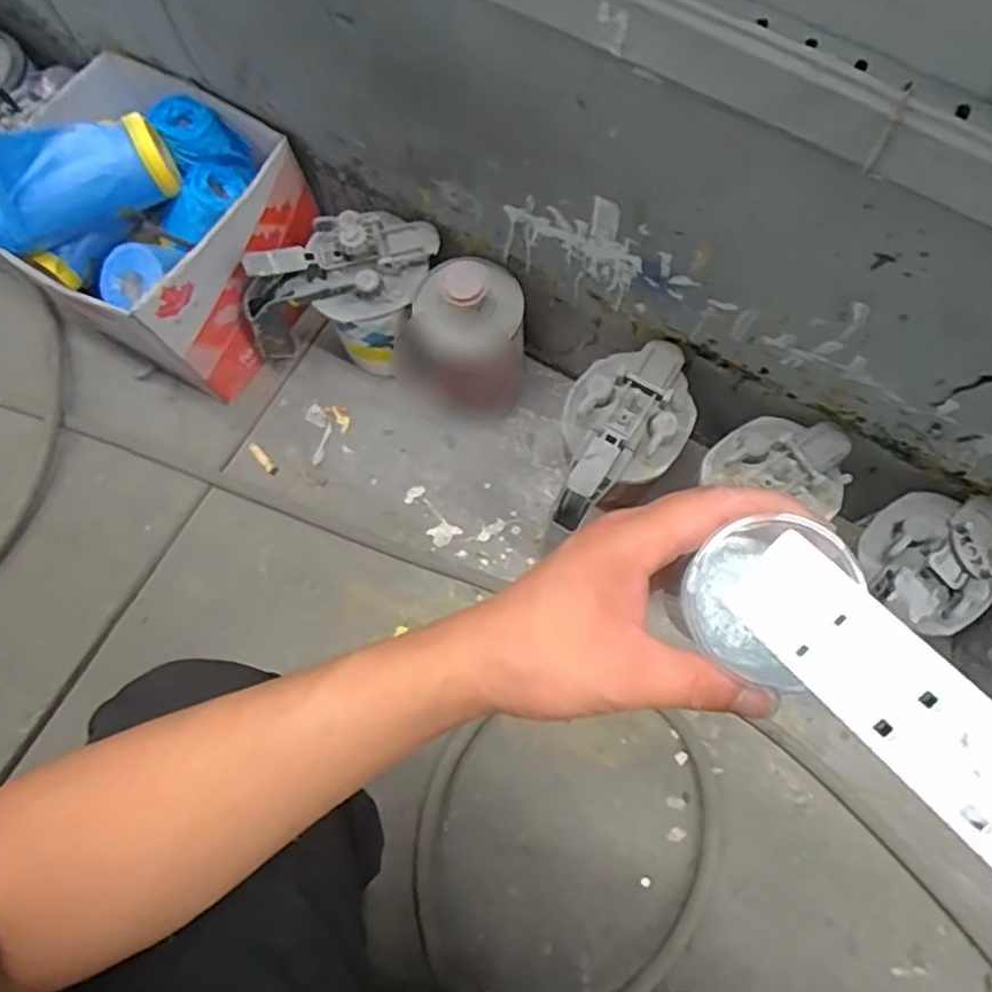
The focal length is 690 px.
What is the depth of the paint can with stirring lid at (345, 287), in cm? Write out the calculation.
Endpoints: (243, 256), (438, 254)
Physical size ≈ 19.5 cm
Apparent size = sqrt((438 - 243)^2 + (256 - 254)^2) = 195 px
Distance from the camera = focal length * physical size / apparent size = 690 * 19.5 / 195 = 69.0 cm
